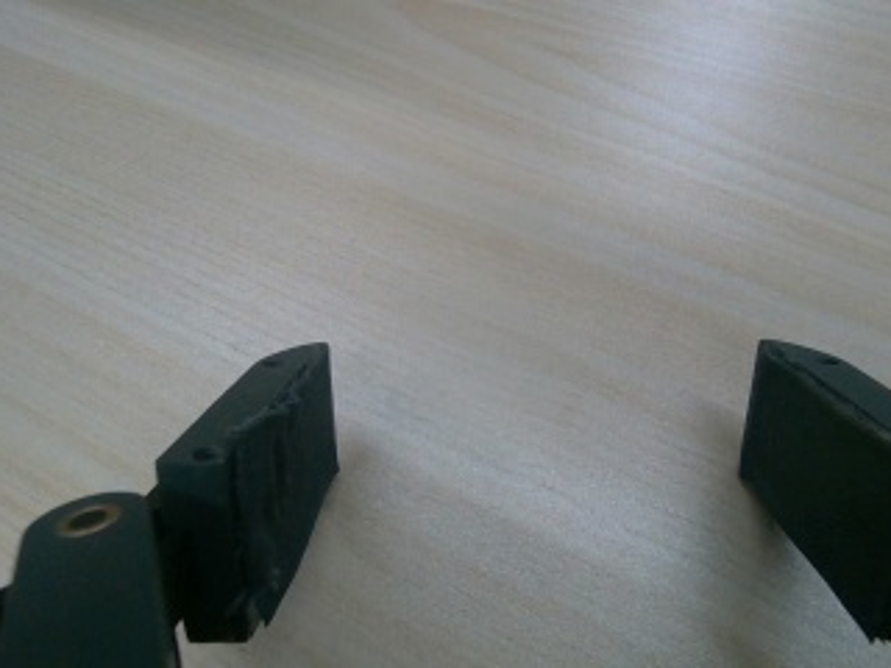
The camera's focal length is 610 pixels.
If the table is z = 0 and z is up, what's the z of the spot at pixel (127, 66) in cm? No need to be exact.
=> Its height is 0 cm.
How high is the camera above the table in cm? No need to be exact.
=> It's 10 cm up.
